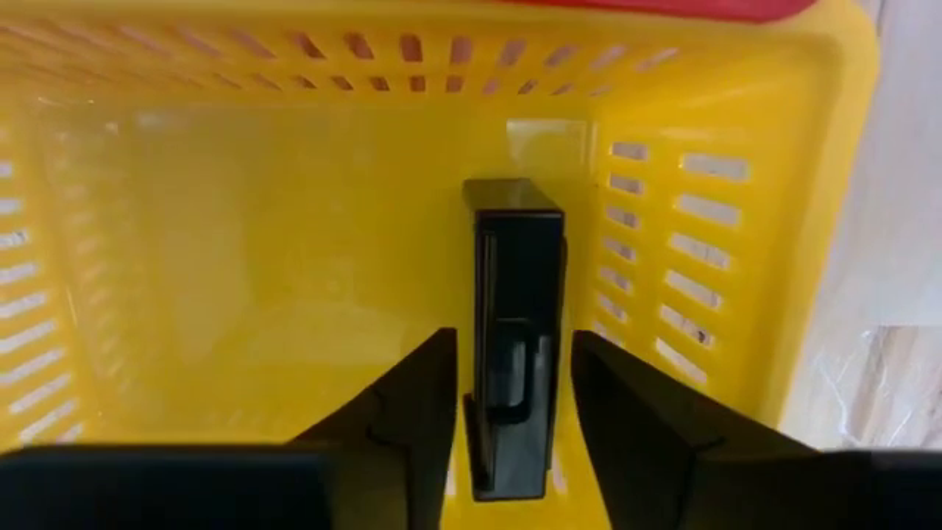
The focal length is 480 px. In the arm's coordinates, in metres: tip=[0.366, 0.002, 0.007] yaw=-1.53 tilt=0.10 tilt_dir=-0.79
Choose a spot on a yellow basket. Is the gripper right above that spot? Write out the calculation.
Yellow basket: pixel (246, 139)
Going straight down, the gripper lands at: (519, 349)
Error right in the image ≈ -0.060 m
Error up in the image ≈ 0.046 m
Image right, in the arm's axes = (cos(yaw), sin(yaw)) = (cos(-1.53), sin(-1.53)) = (0.041, -0.999)
Image up, in the arm's axes = (-sin(yaw), cos(yaw)) = (0.999, 0.041)
Move = error right * image right + error up * image up = -0.060 * (0.041, -0.999) + 0.046 * (0.999, 0.041) = (0.043, 0.062) m
Goal = tip + move = (0.366, 0.002) + (0.043, 0.062) = (0.409, 0.064) m
Distance to move = sqrt(0.043^2 + 0.062^2) = 0.075 m
Lined up (within 0.02 m)? 0.075 >= 0.02, so no
